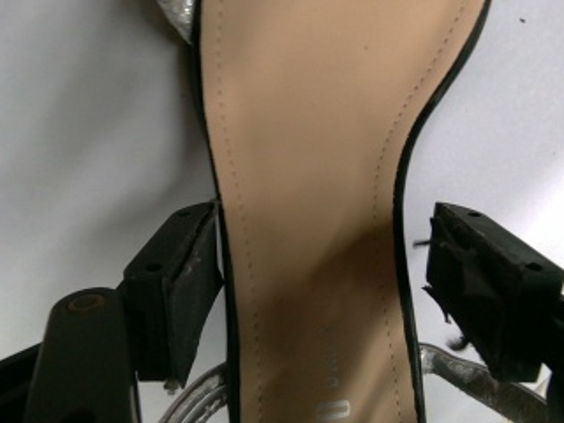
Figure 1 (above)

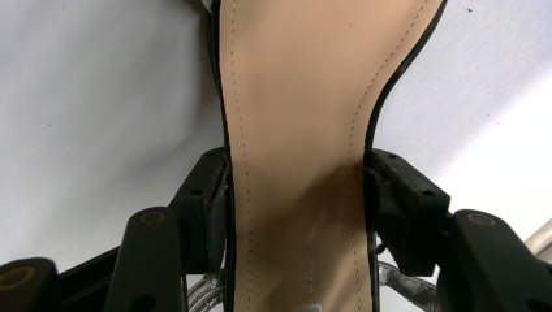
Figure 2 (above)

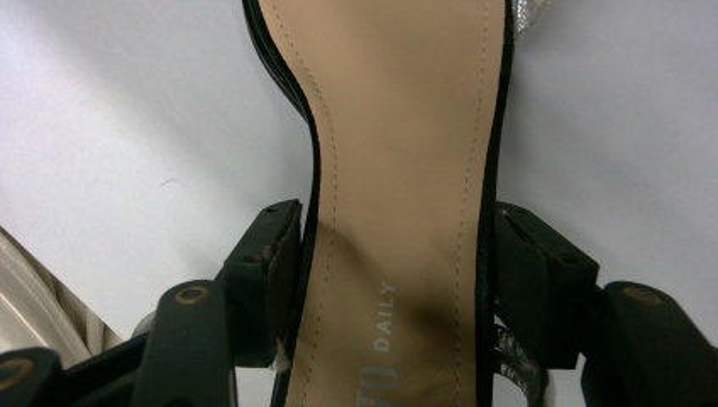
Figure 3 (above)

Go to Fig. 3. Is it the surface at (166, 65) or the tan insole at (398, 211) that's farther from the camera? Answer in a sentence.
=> The surface at (166, 65) is the farther one.
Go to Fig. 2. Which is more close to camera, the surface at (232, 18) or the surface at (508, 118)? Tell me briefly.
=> Closer: the surface at (232, 18)
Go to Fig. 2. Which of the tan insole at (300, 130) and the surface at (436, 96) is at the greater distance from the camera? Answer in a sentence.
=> The surface at (436, 96) is farther.
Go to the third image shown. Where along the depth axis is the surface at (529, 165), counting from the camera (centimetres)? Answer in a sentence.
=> The camera is 12.6 cm from the surface at (529, 165).
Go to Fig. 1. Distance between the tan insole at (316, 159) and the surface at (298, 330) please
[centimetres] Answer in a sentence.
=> I get 4.7 cm.
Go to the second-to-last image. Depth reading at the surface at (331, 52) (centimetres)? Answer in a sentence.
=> I'd say 8.5 cm.
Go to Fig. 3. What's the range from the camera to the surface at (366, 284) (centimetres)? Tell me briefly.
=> 7.7 cm or so.
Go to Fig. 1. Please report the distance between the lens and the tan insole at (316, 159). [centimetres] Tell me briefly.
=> Depth: 10.4 cm.
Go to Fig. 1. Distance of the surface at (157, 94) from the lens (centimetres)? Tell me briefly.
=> Close to 11.8 cm.
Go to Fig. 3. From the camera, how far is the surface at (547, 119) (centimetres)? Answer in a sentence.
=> The depth is 12.5 cm.
